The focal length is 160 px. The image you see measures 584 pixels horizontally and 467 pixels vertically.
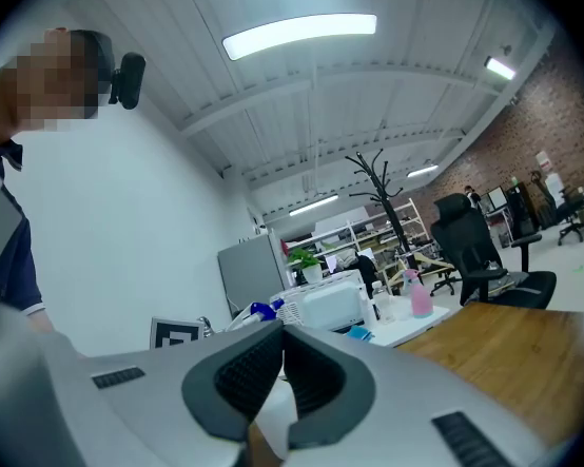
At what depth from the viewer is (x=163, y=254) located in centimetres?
73.6

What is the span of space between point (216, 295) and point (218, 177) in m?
1.66

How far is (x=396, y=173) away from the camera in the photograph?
3605 mm

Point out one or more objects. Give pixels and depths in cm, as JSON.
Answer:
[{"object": "blue nozzle", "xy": [265, 309], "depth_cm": 24.1}]

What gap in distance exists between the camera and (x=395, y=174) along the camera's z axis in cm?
360.1

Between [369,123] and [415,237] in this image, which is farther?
[415,237]

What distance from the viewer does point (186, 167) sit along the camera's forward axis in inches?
50.16

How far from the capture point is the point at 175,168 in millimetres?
1100

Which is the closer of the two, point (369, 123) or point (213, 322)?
point (213, 322)

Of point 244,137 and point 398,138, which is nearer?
point 244,137

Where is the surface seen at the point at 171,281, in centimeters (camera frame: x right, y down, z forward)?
(-66.8, 26.2, 71.8)

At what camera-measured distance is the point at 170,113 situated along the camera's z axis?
1.12m

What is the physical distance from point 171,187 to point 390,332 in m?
1.53

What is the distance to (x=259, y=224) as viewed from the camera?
8.176ft

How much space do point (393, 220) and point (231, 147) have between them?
2052 millimetres

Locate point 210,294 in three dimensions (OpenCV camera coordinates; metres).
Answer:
(-0.590, 0.439, 1.013)

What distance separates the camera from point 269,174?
2.73 meters

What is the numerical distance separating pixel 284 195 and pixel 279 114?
1.91m
